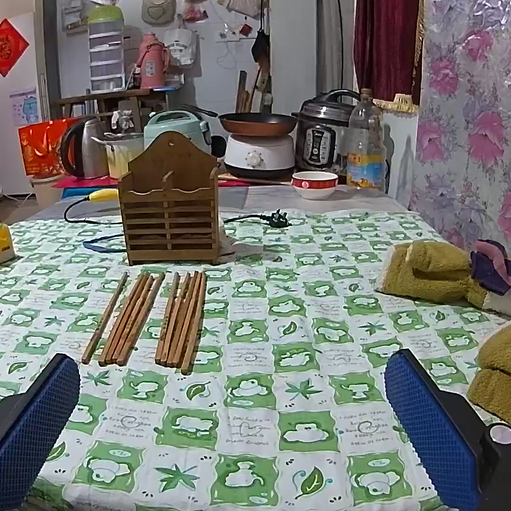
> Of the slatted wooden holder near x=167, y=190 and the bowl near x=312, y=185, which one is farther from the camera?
The bowl
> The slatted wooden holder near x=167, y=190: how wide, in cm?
14.7cm
